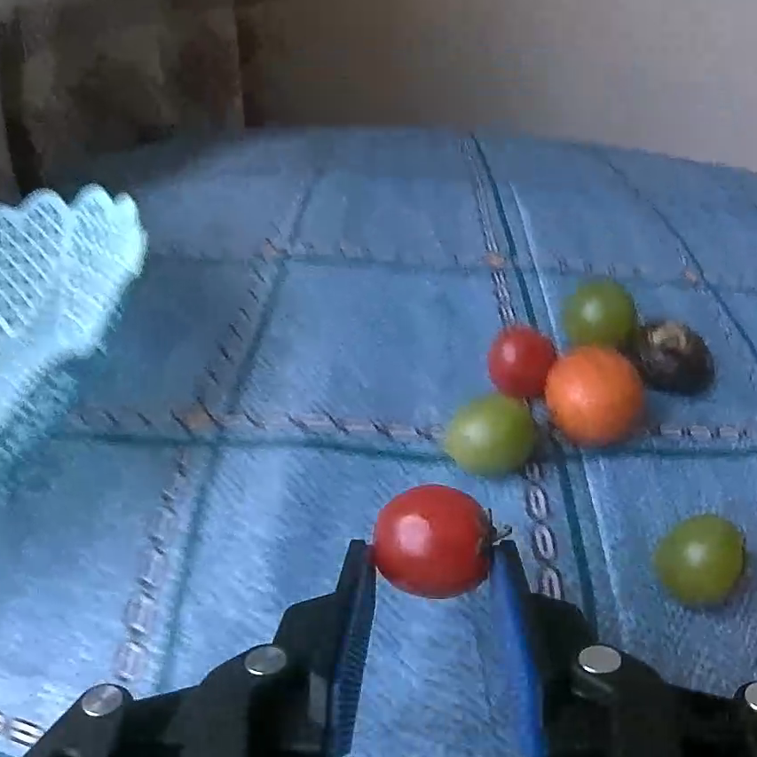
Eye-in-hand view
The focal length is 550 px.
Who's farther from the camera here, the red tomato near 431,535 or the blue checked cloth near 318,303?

The blue checked cloth

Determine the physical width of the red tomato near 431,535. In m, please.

0.026 meters

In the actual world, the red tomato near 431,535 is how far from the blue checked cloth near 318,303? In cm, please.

17.2 centimeters

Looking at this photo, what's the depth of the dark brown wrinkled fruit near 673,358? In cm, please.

22.0 centimeters

